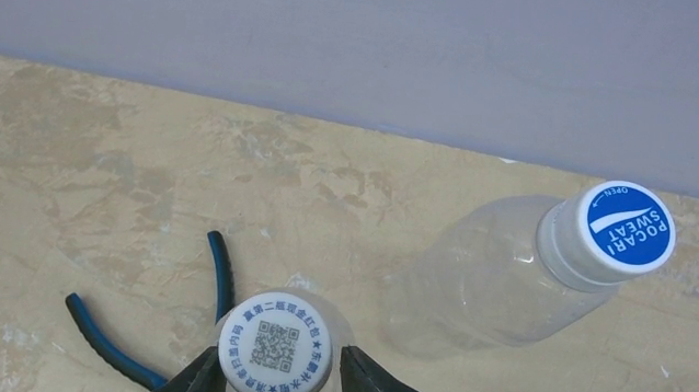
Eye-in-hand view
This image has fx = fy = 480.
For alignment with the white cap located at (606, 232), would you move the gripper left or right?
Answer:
right
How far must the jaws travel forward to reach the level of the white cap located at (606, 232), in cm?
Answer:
1.9
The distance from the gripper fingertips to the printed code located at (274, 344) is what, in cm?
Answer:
2.5
